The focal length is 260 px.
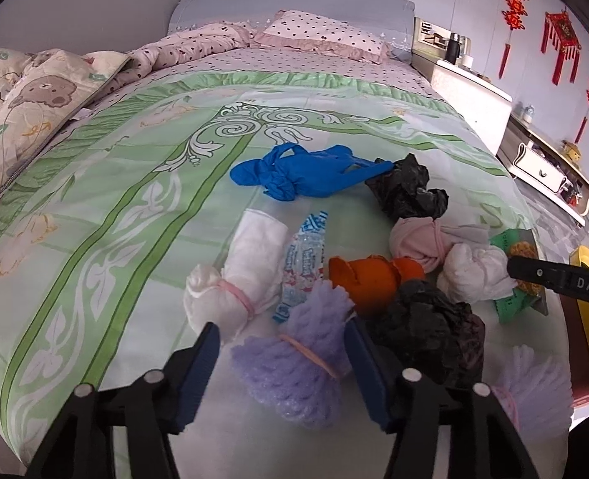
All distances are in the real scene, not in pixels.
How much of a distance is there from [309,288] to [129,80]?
3.591 feet

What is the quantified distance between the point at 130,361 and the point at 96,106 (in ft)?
2.63

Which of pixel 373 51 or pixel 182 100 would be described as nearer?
pixel 182 100

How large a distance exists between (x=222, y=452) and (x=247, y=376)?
2.08 inches

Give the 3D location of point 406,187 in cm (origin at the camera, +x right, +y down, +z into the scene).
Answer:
(9.4, -4.5, 19.8)

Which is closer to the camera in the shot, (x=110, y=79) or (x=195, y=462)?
(x=195, y=462)

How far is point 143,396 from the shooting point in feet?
0.18

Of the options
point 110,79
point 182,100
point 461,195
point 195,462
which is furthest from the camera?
point 110,79

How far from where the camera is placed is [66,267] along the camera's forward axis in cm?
16.5

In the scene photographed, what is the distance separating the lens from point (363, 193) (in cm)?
25.4

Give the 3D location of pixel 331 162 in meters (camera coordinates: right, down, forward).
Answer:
(0.036, -0.075, 0.239)

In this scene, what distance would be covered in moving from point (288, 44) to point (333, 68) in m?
0.64

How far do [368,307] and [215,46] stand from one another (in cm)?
158.9

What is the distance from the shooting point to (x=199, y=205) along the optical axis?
9.09 inches

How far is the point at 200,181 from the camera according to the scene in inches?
10.20

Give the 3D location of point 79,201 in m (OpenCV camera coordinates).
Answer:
(-0.261, -0.055, 0.230)

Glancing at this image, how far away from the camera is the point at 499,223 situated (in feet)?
0.78

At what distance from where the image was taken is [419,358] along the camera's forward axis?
3.79 inches

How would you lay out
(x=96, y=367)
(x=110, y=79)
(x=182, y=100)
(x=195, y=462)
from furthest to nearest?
(x=110, y=79), (x=182, y=100), (x=96, y=367), (x=195, y=462)

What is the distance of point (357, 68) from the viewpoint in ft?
3.07

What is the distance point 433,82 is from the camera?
0.89m

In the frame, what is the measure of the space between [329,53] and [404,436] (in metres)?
1.64
